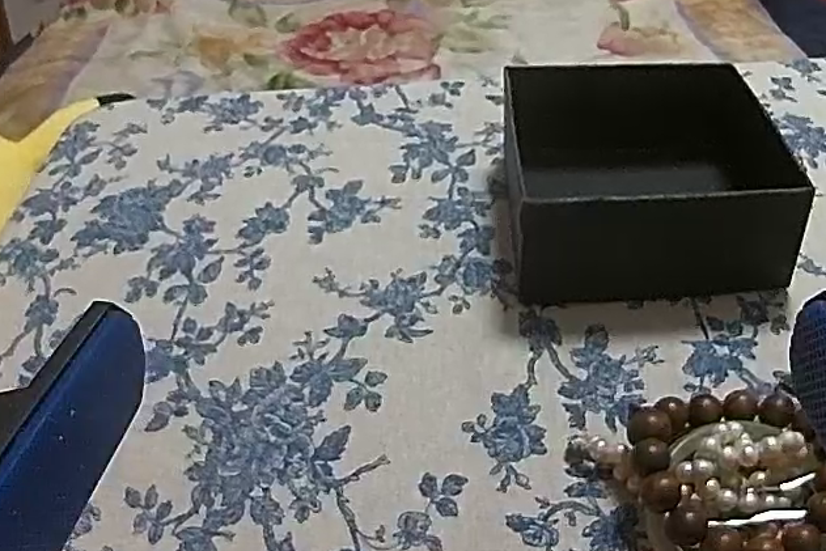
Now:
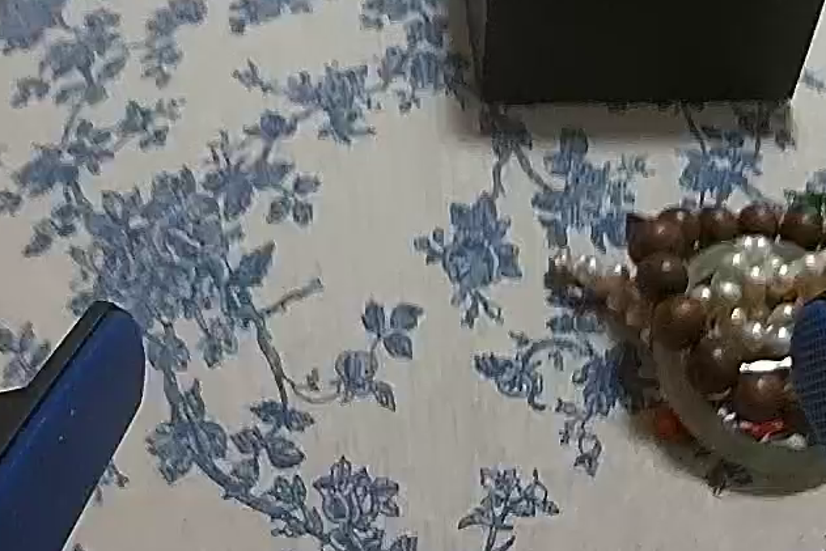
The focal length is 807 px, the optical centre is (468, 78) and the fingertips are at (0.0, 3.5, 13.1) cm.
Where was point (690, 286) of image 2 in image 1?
[674, 464]
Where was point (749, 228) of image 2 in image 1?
[729, 413]
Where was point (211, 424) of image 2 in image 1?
out of view
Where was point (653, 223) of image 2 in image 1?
[648, 412]
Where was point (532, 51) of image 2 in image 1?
[559, 264]
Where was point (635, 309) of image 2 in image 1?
[633, 479]
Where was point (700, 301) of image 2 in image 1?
[681, 475]
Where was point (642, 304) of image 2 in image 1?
[636, 476]
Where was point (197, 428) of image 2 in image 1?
out of view
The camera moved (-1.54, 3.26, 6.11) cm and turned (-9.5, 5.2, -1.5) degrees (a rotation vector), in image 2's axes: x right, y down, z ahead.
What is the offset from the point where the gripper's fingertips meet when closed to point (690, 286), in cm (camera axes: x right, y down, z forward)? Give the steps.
Same point in image 1: (674, 464)
Lens distortion: too large to triangulate
Depth by eye ~ 20.0 cm
Right of the camera ~ 5.8 cm
Down from the camera ~ 5.4 cm
Offset = (right, down, depth) - fingertips = (5.8, 5.4, 20.0) - (0.0, 3.5, 13.1) = (5.8, 1.9, 6.9) cm
Would the fingertips close on that exact spot? no
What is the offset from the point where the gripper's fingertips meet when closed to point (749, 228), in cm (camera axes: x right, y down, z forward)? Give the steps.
Same point in image 1: (729, 413)
Lens distortion: too large to triangulate
Depth by eye ~ 22.4 cm
Right of the camera ~ 8.3 cm
Down from the camera ~ 4.4 cm
Offset = (right, down, depth) - fingertips = (8.3, 4.4, 22.4) - (0.0, 3.5, 13.1) = (8.3, 0.9, 9.3) cm
Would the fingertips close on that exact spot? no
